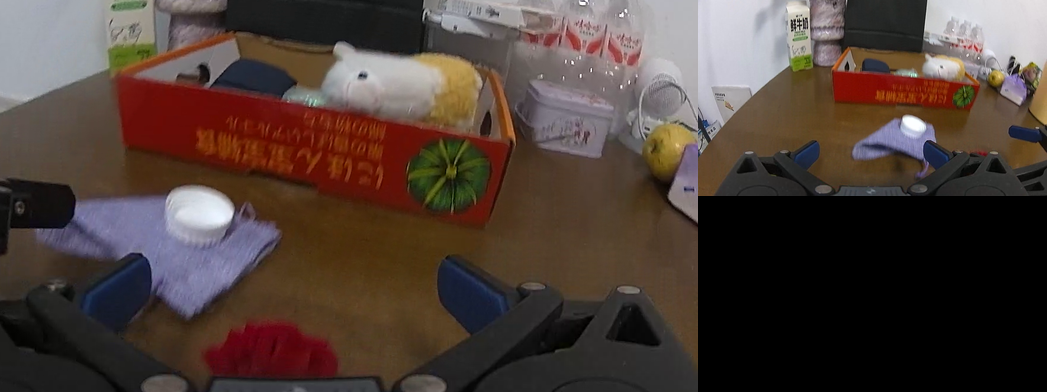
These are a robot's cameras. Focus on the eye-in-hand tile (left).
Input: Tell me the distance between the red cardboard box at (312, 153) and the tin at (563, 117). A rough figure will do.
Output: Around 31 cm
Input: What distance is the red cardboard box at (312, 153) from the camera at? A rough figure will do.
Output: Around 32 cm
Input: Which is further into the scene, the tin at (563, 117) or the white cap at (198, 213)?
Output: The tin
